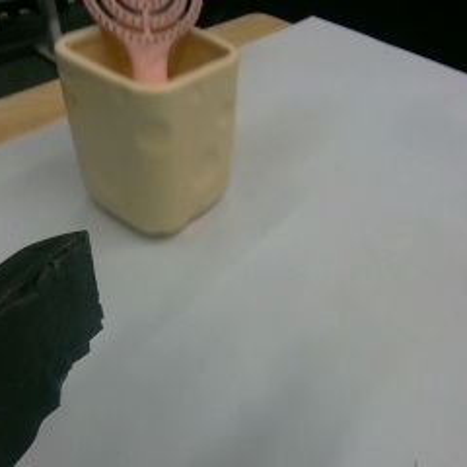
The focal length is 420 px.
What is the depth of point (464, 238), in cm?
32.6
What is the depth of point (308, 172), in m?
0.357
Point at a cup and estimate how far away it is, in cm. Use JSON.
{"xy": [148, 125], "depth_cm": 21.6}
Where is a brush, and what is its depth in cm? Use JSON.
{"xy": [144, 24], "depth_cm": 24.4}
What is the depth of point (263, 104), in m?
0.423
